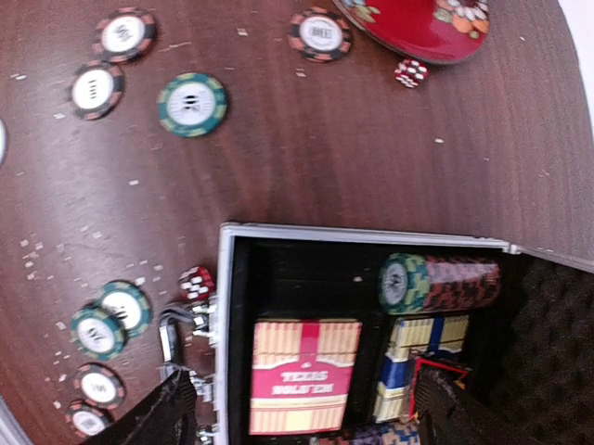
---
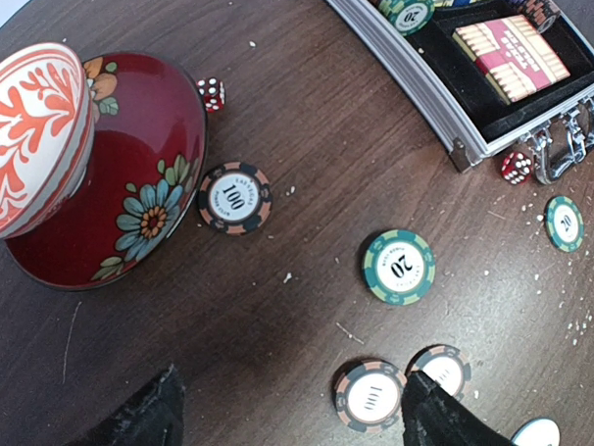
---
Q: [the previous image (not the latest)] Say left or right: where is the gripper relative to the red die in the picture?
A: left
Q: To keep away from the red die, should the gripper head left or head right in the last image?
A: left
